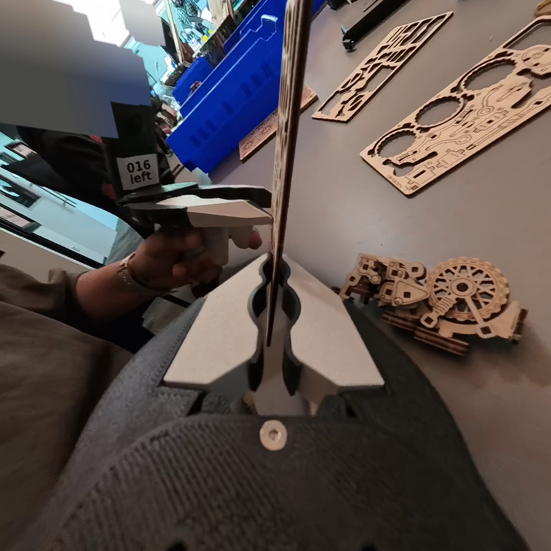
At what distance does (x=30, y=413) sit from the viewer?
16.9cm

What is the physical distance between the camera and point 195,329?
81mm

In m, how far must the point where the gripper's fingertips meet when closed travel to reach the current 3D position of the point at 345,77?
0.38

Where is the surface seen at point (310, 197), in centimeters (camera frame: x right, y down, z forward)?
(4.1, -9.0, 26.6)

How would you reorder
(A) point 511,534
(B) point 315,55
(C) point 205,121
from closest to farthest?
(A) point 511,534
(C) point 205,121
(B) point 315,55

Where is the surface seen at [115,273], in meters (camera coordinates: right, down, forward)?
(-0.198, -0.002, 0.286)

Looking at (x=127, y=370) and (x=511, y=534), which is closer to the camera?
(x=511, y=534)

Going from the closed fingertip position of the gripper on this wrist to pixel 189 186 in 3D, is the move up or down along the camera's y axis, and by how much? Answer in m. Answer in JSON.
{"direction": "up", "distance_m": 0.072}

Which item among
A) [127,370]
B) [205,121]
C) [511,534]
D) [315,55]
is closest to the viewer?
[511,534]

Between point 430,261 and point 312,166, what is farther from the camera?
point 312,166

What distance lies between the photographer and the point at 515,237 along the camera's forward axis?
0.13 m

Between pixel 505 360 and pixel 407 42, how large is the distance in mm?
397

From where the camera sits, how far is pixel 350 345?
0.246 feet

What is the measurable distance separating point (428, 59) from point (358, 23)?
0.22 m

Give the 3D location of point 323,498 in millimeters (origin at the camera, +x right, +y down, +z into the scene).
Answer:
(9, 40, 41)

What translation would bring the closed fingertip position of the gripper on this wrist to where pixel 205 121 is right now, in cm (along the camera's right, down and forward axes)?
(-13.7, -28.5, 29.6)

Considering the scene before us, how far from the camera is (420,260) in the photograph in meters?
0.16

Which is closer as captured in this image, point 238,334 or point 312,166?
point 238,334

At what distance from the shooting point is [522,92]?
171mm

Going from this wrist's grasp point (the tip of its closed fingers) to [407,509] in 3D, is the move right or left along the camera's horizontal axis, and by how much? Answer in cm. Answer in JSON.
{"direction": "right", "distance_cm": 2.3}

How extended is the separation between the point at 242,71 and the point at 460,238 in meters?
0.45

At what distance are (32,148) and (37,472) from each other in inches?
42.16

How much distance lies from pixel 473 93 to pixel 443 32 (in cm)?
14.7

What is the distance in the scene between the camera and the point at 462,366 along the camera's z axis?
0.12 m

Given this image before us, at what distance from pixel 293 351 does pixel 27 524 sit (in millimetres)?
198

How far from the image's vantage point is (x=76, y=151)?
806 mm

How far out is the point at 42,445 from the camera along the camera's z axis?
16.1 cm
